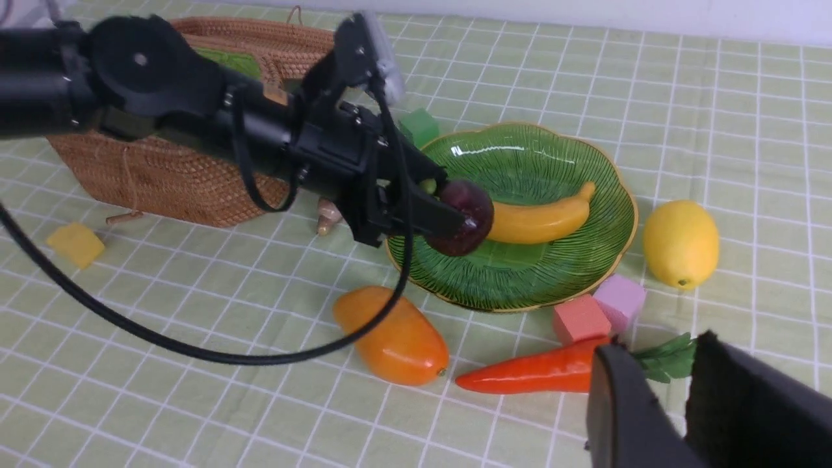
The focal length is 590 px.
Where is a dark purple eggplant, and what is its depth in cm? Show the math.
Pixel: (463, 195)
Opposite edges: (451, 256), (473, 182)
Size in the image = sqrt((473 - 451)**2 + (256 - 182)**2) = 77 px
Actual size ~ 6.5 cm
Distance = focal length * actual size / size in the image = 590 * 6.5 / 77 = 49.8 cm
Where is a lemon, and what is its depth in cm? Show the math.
Pixel: (680, 236)
Opposite edges: (680, 199), (680, 288)
Size in the image = 288 - 199 = 89 px
Actual size ~ 8.0 cm
Distance = focal length * actual size / size in the image = 590 * 8.0 / 89 = 53.0 cm
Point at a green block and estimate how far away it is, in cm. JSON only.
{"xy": [420, 125], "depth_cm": 68.8}
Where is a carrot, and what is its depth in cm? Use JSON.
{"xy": [553, 371], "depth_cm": 47.6}
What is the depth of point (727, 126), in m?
0.676
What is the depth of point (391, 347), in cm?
48.5
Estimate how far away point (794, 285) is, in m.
0.536
